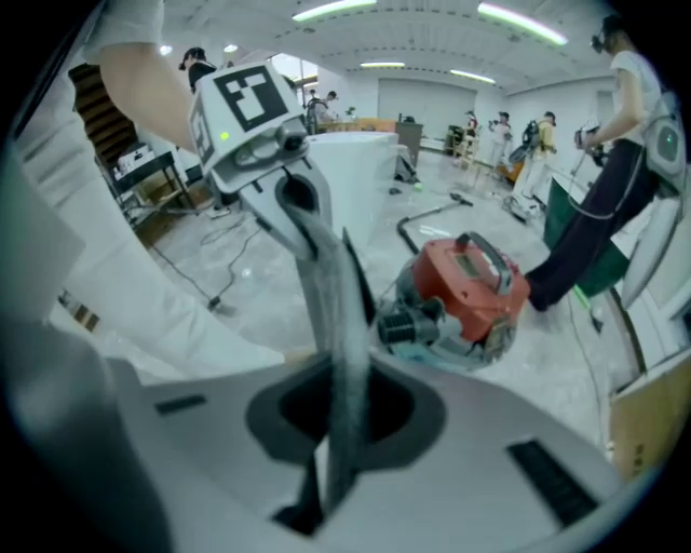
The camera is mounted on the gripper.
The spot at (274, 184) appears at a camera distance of 13.8cm.
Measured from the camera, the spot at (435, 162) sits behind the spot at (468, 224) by 192.2cm.
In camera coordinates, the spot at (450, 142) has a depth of 413.4cm.
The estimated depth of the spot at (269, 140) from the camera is 11.4cm.
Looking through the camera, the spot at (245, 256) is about 94.4cm away.
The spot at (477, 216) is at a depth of 127.6cm.
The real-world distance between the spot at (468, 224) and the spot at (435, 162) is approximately 302.3cm.
